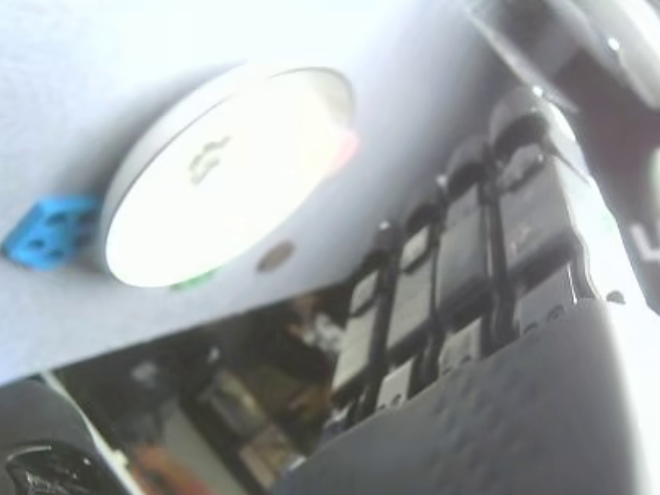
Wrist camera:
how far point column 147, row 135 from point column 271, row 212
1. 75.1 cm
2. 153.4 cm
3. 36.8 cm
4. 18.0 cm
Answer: 4. 18.0 cm
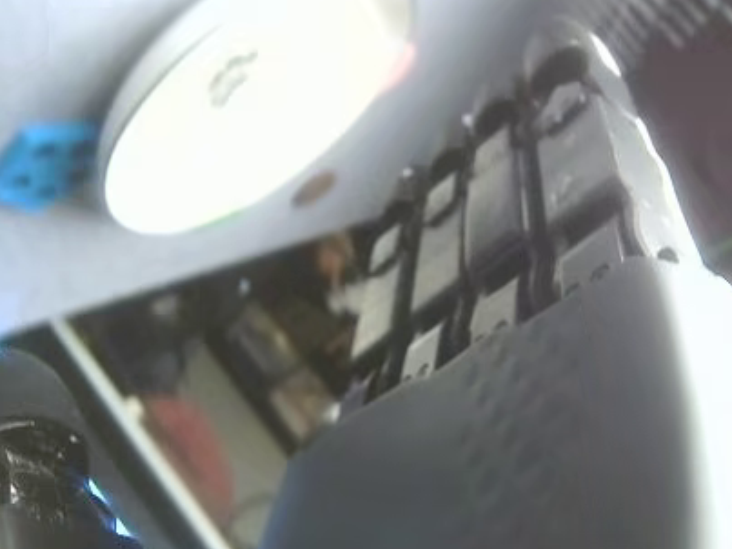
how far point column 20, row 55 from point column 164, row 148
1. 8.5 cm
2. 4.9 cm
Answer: 1. 8.5 cm
